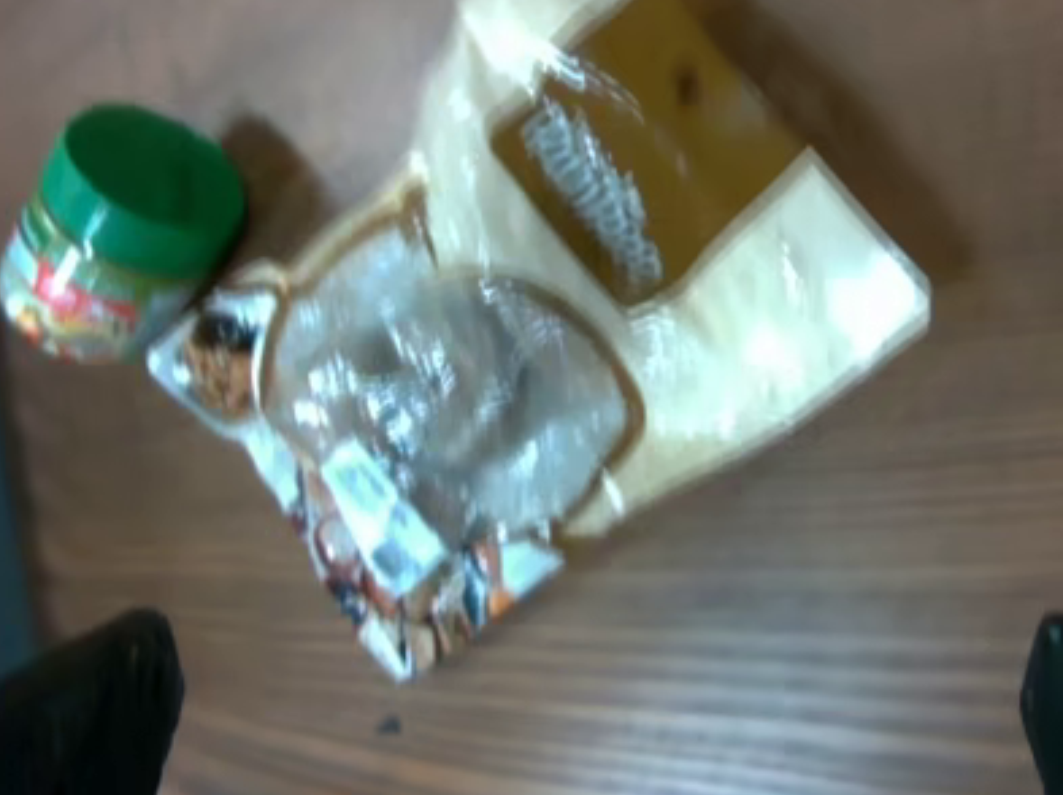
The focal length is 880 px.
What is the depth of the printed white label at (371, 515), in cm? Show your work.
Physical size ≈ 4.8 cm
Opposite edges: (328, 461), (421, 577)
Apparent size = √((421 - 328)² + (577 - 461)²) = 149 px
Distance = focal length · physical size / apparent size = 880 · 4.8 / 149 = 28.3 cm
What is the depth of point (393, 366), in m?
0.27
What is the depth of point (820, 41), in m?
0.21
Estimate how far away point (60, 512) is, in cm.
46.9
